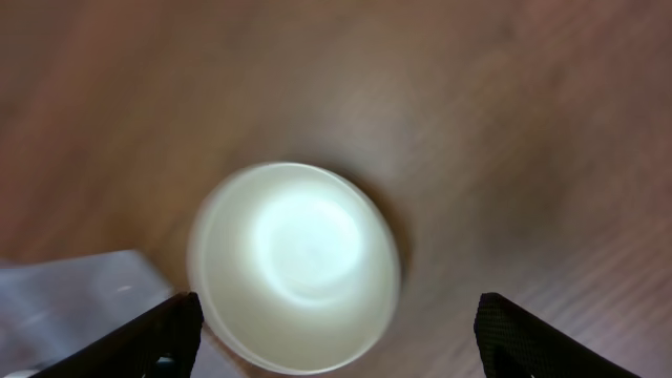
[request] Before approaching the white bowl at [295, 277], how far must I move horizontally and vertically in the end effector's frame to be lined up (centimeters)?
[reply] 3.8 cm left, 15.0 cm down.
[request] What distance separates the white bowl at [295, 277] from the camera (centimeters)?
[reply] Approx. 33.7 cm.
